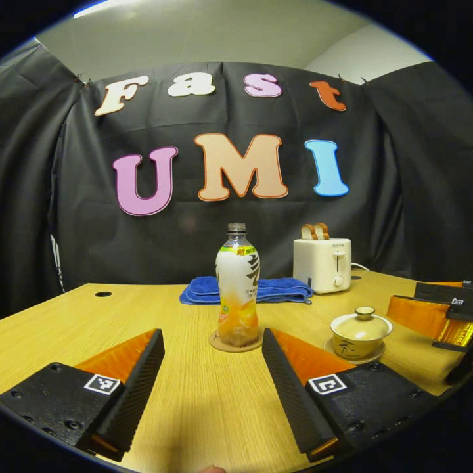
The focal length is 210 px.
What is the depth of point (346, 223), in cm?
75.1
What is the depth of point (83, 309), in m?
0.42
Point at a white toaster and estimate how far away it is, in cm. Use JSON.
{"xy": [321, 255], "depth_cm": 48.4}
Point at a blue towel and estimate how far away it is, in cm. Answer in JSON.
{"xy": [280, 290], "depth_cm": 49.8}
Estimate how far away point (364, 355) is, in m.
0.16
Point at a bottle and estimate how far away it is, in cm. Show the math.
Position in the image: (236, 261)
Edges: (218, 284), (257, 284)
Span in pixels = 257 − 218 = 39 px
Physical span ≈ 5.2 cm
Depth = focal length × physical span / span in pixels = 210 × 5.2 / 39 = 28.0 cm
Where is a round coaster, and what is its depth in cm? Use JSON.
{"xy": [216, 342], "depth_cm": 29.3}
